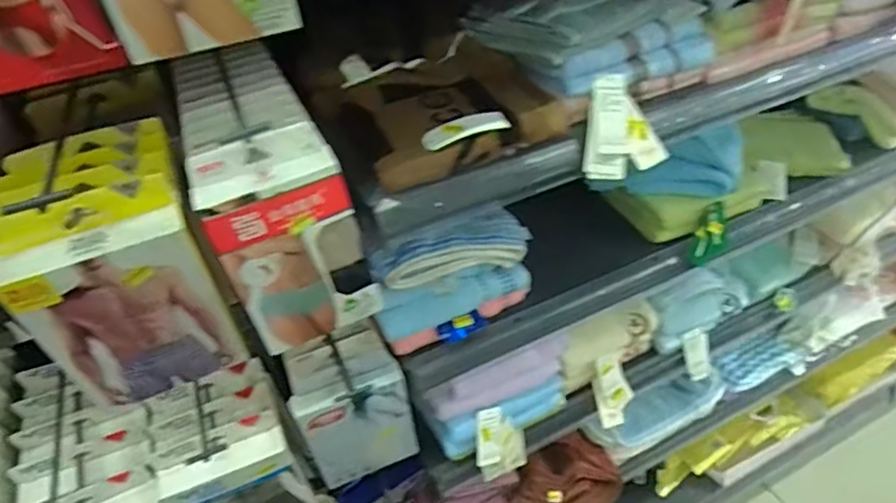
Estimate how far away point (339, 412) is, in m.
0.69
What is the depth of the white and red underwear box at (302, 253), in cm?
51.9
